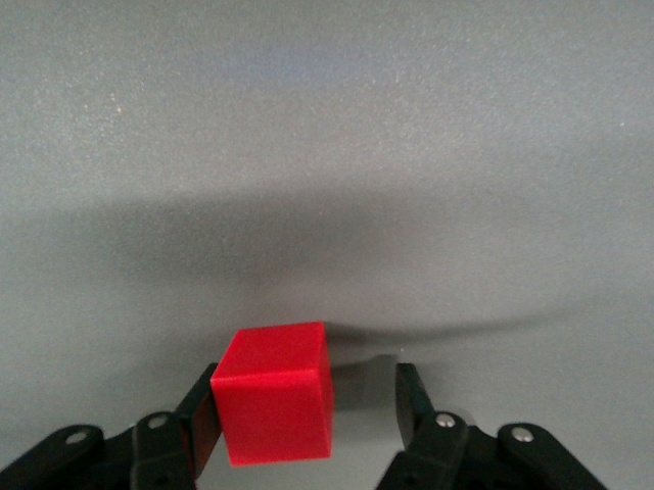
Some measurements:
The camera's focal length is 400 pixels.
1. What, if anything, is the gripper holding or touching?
It appears to be touching a red cube with its left finger, but it isn't gripping it.
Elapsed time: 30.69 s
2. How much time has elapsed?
The elapsed time is 30.69 s.
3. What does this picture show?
A bright red cube sits on a plain grey surface between the two black fingers of a gripper at the bottom of the view.
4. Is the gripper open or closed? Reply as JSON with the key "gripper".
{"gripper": "open"}
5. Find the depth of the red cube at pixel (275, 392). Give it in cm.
12.1
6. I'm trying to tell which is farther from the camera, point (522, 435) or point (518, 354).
point (518, 354)
